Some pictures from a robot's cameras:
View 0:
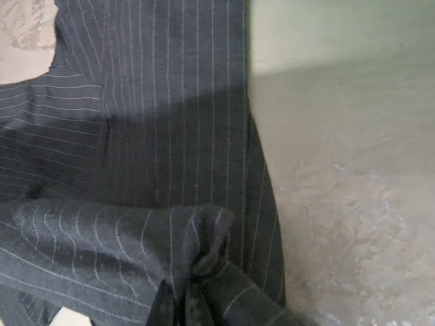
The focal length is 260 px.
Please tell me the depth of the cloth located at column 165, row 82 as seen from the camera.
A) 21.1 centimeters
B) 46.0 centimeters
A
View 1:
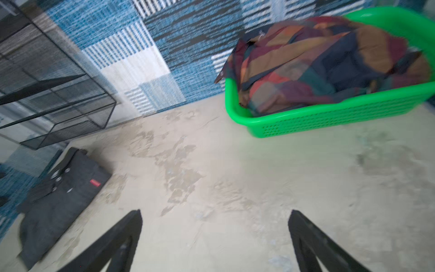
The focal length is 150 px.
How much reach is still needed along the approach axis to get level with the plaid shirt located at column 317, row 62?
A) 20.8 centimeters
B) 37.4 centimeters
A
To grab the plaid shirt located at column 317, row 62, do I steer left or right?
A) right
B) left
A
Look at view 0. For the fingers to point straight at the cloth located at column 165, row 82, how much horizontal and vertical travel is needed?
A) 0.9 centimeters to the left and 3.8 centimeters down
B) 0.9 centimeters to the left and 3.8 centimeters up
B
